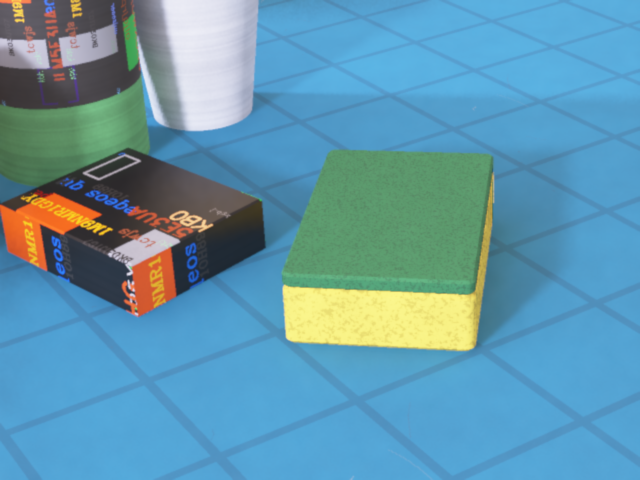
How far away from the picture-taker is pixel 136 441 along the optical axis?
0.48 meters

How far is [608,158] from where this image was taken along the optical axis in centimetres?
66.1

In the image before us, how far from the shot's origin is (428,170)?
0.59m

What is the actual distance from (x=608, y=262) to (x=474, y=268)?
8.7cm

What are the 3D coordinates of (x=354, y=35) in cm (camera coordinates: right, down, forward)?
(2.0, -12.0, 82.3)

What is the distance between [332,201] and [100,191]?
10.5 centimetres

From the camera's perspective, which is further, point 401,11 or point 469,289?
point 401,11

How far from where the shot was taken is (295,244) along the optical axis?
537mm

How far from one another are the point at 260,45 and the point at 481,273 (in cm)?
31.8

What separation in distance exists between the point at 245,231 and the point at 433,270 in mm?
103

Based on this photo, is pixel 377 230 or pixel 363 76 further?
pixel 363 76

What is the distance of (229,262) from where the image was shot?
0.58 m

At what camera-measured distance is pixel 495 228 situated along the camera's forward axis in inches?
23.83

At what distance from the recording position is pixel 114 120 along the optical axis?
65.9 centimetres

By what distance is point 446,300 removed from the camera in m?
0.51

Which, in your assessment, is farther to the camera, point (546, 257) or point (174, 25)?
point (174, 25)

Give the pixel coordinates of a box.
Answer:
(134, 229)

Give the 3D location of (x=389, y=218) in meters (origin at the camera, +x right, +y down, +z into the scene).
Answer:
(0.027, -0.008, 0.552)
